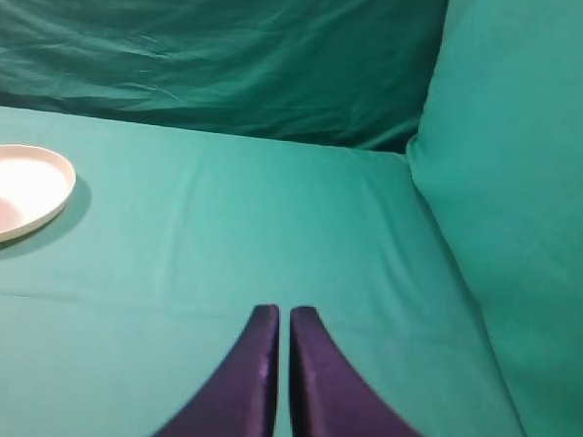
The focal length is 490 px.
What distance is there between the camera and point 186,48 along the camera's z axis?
70.6cm

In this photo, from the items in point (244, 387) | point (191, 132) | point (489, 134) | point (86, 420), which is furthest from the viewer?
point (191, 132)

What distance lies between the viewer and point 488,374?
0.46 metres

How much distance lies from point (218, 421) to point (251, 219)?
1.721 ft

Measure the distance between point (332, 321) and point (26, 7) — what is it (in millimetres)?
610

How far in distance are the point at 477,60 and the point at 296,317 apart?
0.49 meters

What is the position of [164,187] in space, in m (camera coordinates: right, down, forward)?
(-0.164, -0.040, 0.624)

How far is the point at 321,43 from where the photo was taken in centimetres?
69.5

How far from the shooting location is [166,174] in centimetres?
64.7

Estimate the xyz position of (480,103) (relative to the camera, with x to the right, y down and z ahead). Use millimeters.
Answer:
(194, -119, 504)

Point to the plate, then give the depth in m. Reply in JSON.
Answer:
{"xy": [26, 186], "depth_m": 0.589}

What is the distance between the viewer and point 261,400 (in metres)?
0.08

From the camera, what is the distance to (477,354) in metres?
0.47

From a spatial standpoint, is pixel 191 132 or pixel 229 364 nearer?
pixel 229 364

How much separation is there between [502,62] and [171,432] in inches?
18.93

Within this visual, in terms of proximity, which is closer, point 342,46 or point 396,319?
point 396,319

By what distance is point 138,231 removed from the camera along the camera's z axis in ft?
1.82

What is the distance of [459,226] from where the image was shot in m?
0.54
